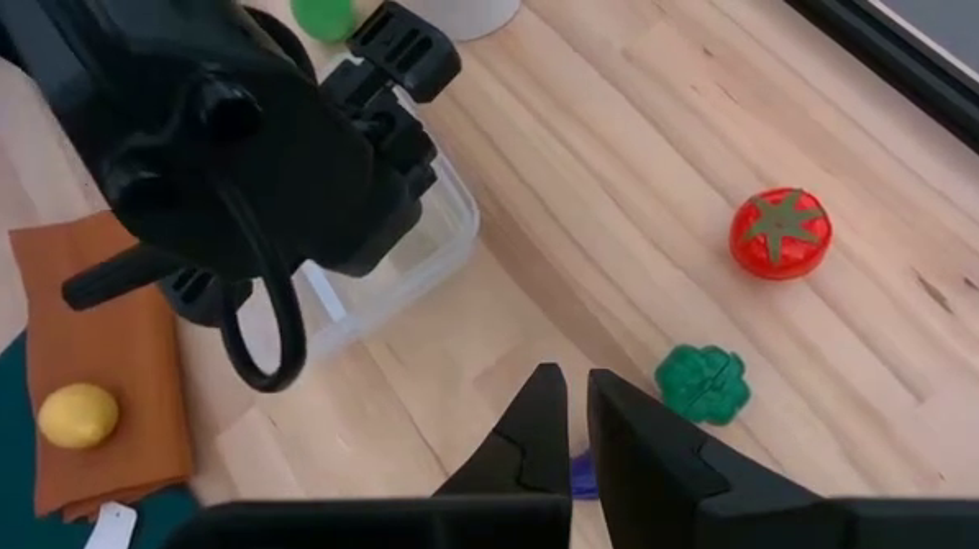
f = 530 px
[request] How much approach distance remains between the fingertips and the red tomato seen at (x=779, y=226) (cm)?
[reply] About 19.9 cm along the axis.
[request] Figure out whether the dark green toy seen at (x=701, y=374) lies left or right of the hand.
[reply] Should be right.
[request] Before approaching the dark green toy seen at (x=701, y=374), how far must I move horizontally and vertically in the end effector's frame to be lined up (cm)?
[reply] It's 8.7 cm to the right and 8.1 cm down in the gripper's frame.
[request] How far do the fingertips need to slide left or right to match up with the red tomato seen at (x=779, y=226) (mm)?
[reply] It's 137 mm to the right.
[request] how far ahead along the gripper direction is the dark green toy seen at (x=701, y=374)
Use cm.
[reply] Around 15.7 cm to go.
